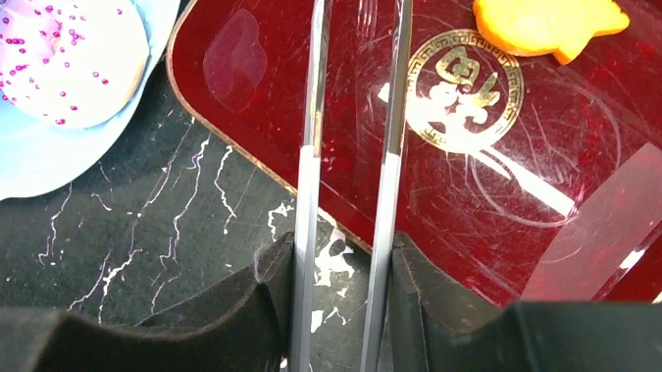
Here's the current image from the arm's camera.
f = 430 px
Operator: Sideways adjustment for the dark red tray near x=622, y=148? (in millimeters) Tell me briefly.
Robot: 125 millimeters right, more or less.
Operator: What's the along-axis gap between the gripper tips and the dark red tray near x=622, y=148? (in millimeters) Answer in a sentence.
Robot: The dark red tray near x=622, y=148 is 53 millimeters ahead.
